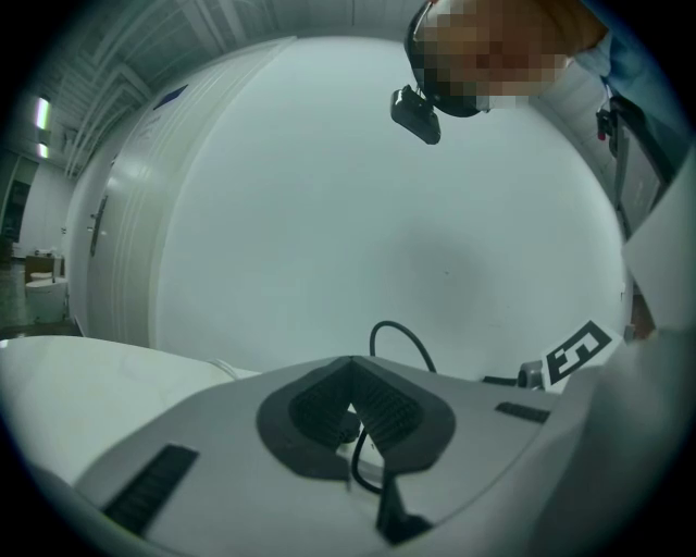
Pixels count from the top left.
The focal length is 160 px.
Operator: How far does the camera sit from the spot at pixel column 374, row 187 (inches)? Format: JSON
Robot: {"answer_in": 11.4}
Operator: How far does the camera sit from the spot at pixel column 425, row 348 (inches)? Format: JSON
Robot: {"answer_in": 11.0}
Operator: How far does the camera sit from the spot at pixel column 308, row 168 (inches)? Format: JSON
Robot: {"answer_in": 11.4}
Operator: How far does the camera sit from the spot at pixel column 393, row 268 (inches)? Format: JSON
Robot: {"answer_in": 11.2}
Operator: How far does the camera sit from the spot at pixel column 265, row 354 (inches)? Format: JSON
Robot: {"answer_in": 10.7}
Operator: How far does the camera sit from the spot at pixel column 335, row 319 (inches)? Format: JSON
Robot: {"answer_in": 11.0}
